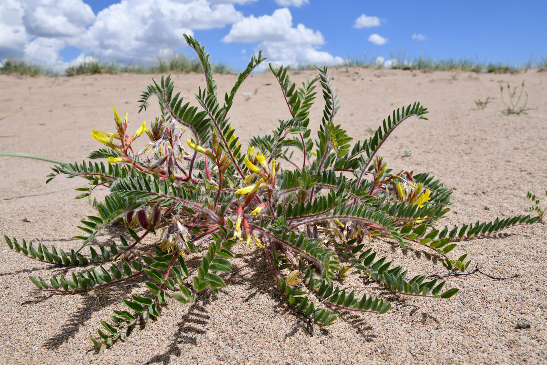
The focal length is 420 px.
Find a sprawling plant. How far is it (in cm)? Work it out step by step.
Location: (254, 205)
Endpoints: (9, 240), (537, 217)
Apparent span = sqrt((537 - 9)**2 + (240 - 217)**2) = 529 px
True span ~ 40.0 cm
Distance from the camera = focal length * true span / apparent span = 420 * 40.0 / 529 = 31.8 cm
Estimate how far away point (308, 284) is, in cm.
30.7
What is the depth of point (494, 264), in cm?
34.5
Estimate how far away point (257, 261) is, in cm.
35.3
